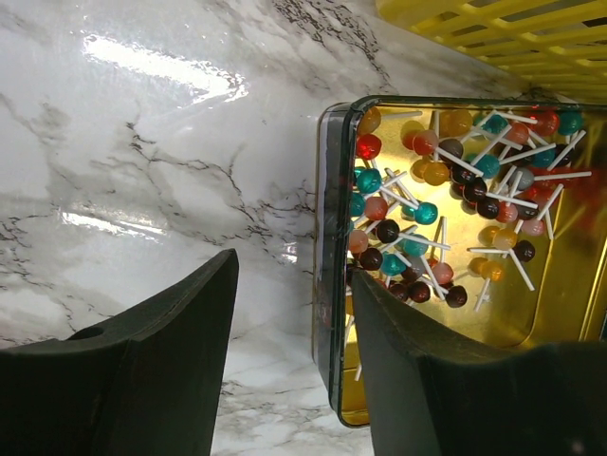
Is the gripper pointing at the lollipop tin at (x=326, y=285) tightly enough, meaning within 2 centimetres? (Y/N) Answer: N.
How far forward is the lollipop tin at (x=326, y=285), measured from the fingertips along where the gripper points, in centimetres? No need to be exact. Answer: 3 centimetres.
